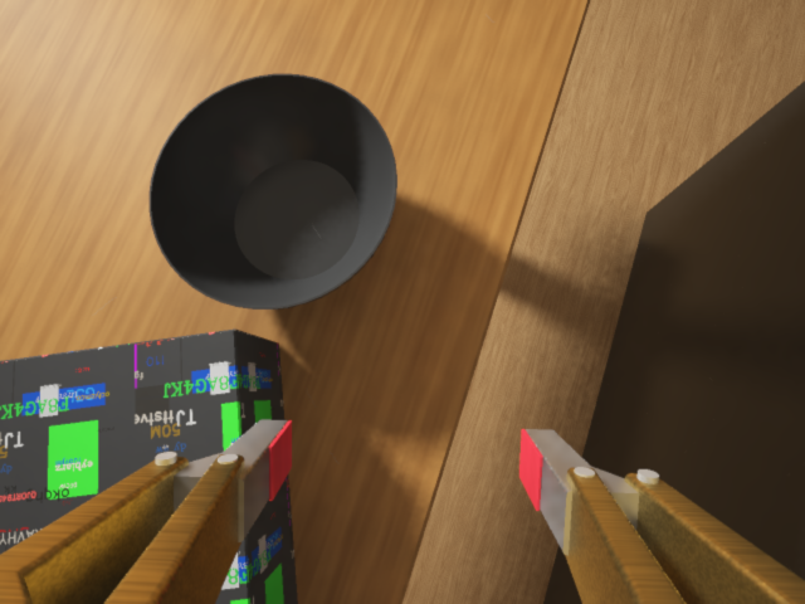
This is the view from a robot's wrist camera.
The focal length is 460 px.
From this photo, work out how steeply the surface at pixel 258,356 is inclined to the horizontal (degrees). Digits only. 90
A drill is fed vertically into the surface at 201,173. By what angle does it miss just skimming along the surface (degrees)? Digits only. 31
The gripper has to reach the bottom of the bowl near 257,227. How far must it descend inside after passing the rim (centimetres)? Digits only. 4.3
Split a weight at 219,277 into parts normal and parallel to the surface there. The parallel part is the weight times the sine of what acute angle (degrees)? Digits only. 59
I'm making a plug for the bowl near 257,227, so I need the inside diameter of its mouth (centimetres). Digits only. 12.0
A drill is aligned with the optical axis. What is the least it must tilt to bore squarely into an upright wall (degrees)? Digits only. 78
